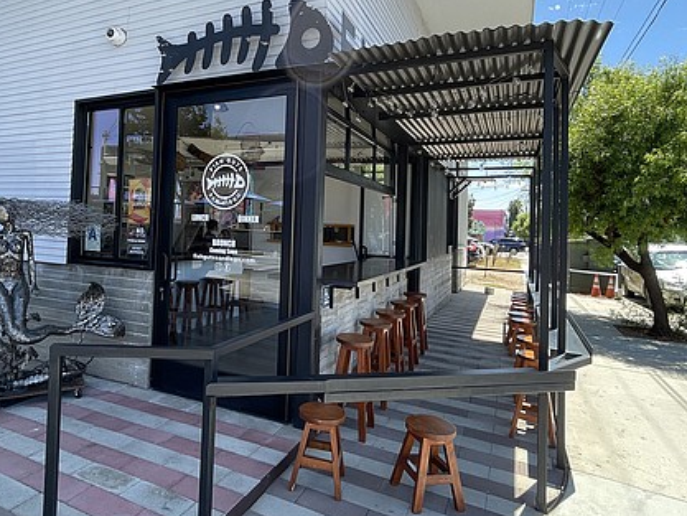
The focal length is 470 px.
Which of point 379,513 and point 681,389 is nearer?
point 379,513

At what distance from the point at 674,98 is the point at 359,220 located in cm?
551

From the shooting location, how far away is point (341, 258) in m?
5.47

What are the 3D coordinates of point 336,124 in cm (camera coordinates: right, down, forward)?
(-8, -120, 418)

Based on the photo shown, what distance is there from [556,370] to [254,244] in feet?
7.79

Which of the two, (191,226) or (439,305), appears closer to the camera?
(191,226)

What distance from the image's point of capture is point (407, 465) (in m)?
2.91

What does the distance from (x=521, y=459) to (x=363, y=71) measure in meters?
3.00

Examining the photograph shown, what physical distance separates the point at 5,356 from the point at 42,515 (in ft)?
6.78

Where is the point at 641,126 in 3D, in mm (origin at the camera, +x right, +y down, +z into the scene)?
(4402, -1985, 7431)

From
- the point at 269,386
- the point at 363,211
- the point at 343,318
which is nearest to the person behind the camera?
the point at 269,386

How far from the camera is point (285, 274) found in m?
3.78

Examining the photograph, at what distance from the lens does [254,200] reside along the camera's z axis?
388 centimetres

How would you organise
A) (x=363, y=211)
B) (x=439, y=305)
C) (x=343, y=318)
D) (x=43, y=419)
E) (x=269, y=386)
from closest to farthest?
(x=269, y=386)
(x=43, y=419)
(x=343, y=318)
(x=363, y=211)
(x=439, y=305)

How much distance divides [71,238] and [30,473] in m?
2.58

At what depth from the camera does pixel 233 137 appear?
13.0 feet

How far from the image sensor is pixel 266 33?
11.8 ft

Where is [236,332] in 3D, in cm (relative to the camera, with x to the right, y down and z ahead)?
(-93, 63, 397)

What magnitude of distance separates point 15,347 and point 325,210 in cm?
293

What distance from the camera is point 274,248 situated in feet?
12.6

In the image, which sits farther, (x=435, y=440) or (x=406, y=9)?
(x=406, y=9)

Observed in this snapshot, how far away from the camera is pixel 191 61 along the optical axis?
3.87 meters

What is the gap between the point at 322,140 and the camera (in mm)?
3709
